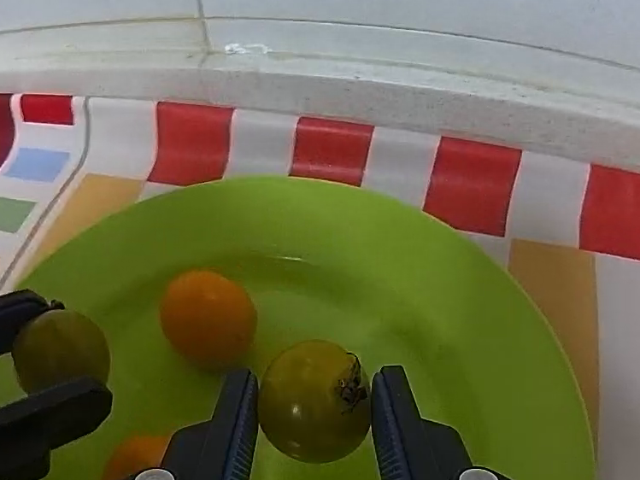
Q1. Is `depth(the greenish-yellow fruit @ (317, 403)) - depth(the orange fruit @ (207, 319))` negative or positive?
A1. Negative.

Q2. Leaving out the nearer of the greenish-yellow fruit @ (317, 403) and the orange fruit @ (207, 319) to the camera, is the greenish-yellow fruit @ (317, 403) the one left?
A2. No.

Q3. If the goal is to get the green plate @ (478, 302) nearer the photo's vertical midline, should I tap its left or right side?
A3. Right.

Q4. In 'from the camera, the orange fruit @ (207, 319) is on the ___ of the greenish-yellow fruit @ (317, 403)', which option is incorrect, left or right?
A4. Right.

Q5. The orange fruit @ (207, 319) is not as close as the greenish-yellow fruit @ (317, 403) to which side edge of the photo, right or left?
A5. Right.

